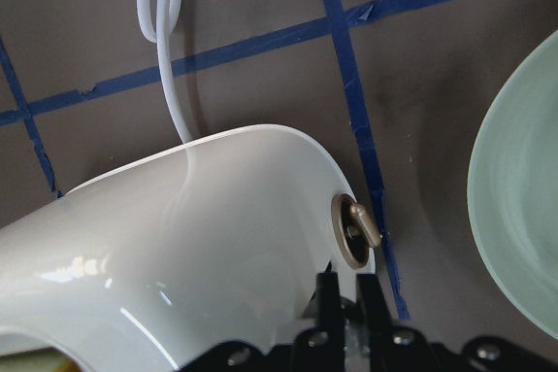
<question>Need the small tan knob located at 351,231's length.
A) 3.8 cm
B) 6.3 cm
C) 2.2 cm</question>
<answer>A</answer>
